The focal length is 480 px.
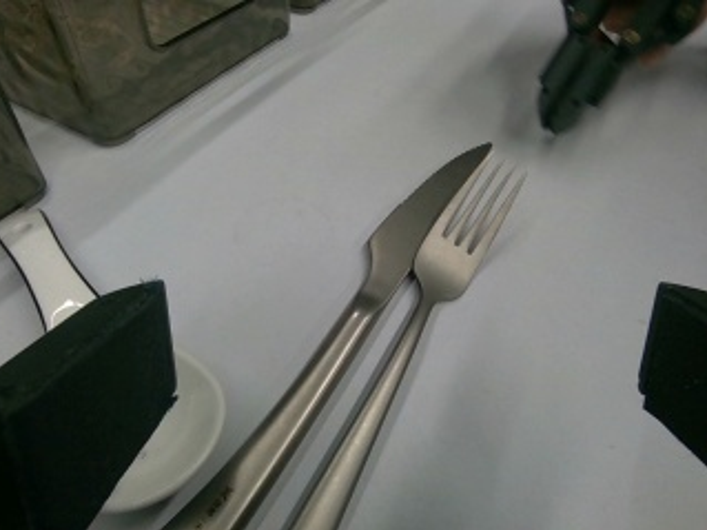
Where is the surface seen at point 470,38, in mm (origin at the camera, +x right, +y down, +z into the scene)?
(79, -152, 320)

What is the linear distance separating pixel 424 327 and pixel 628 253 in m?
0.102

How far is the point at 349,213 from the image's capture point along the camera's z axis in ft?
0.672

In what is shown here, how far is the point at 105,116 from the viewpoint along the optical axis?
0.210 meters

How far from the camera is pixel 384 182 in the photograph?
0.220 meters

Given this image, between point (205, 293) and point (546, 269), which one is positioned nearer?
point (205, 293)

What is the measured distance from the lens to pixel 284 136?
236 mm

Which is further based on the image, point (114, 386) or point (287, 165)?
point (287, 165)

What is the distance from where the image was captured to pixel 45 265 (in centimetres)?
16.2

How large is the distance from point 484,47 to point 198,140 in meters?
0.200

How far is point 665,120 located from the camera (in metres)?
0.274

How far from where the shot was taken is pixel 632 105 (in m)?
0.283

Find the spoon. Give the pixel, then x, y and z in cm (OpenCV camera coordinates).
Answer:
(43, 271), at (-10.2, 0.2, 16.0)

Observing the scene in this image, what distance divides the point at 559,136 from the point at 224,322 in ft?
0.655

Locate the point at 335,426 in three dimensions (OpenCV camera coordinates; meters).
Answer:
(-0.005, 0.049, 0.146)

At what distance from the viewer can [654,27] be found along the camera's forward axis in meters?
0.207

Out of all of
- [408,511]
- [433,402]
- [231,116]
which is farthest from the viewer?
[231,116]

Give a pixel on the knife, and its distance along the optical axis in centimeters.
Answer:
(397, 238), 19.2 centimeters

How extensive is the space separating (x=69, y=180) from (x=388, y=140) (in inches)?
5.69
